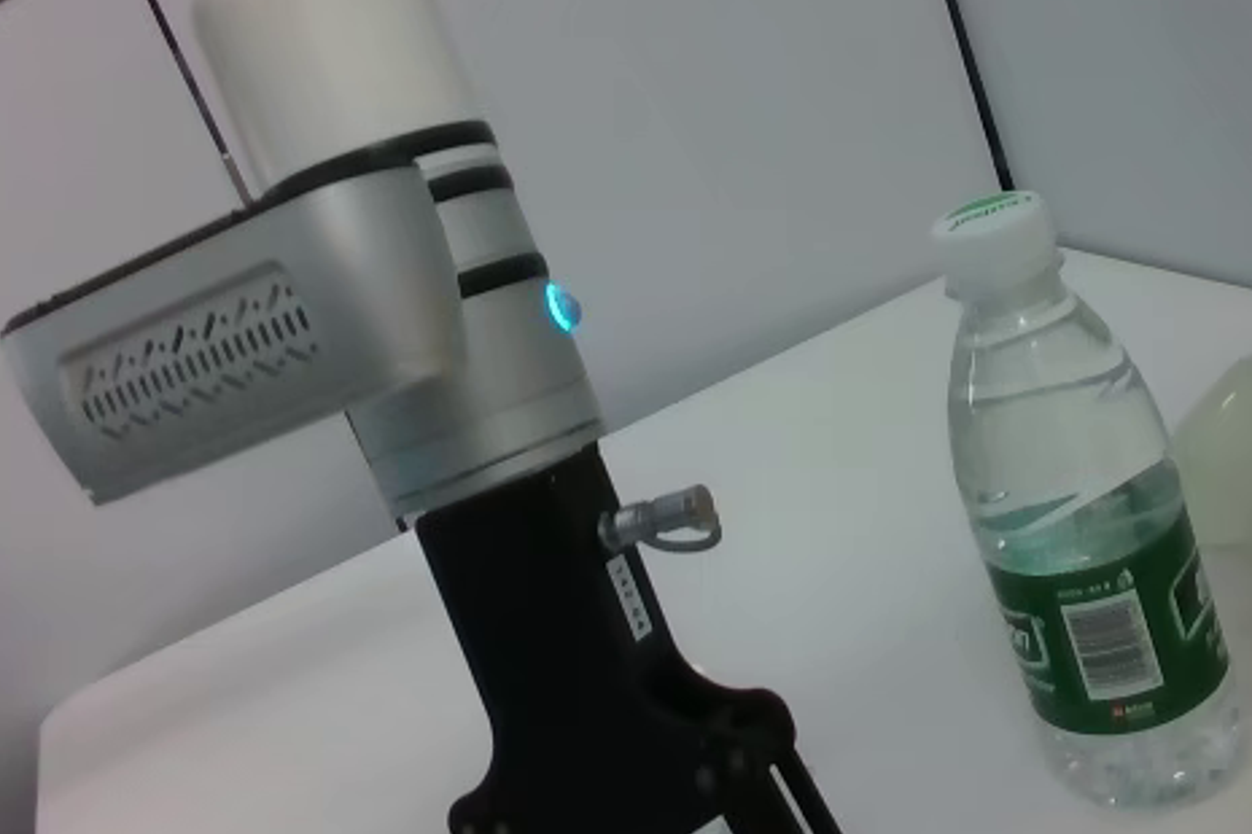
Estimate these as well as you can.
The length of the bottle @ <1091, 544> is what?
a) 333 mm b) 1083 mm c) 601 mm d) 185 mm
d

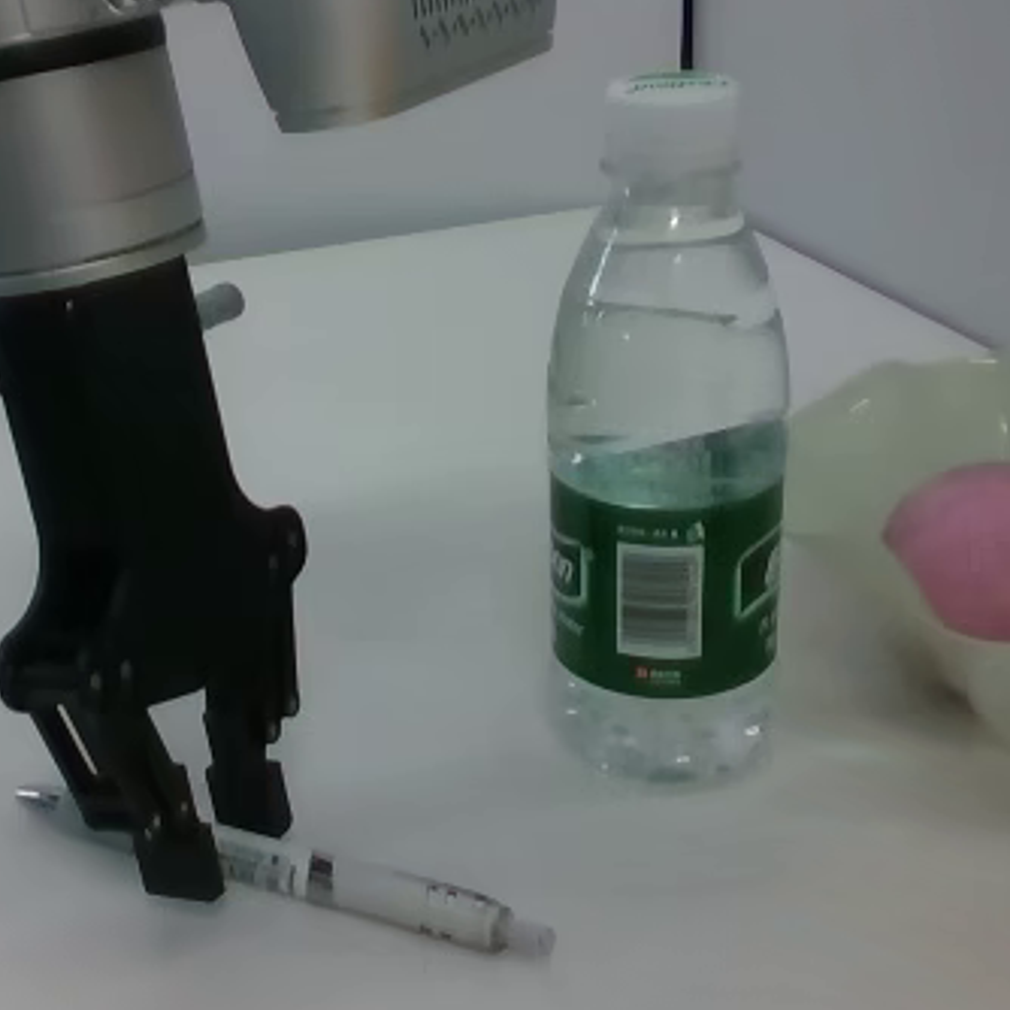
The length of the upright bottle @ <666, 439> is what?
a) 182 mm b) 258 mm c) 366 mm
a

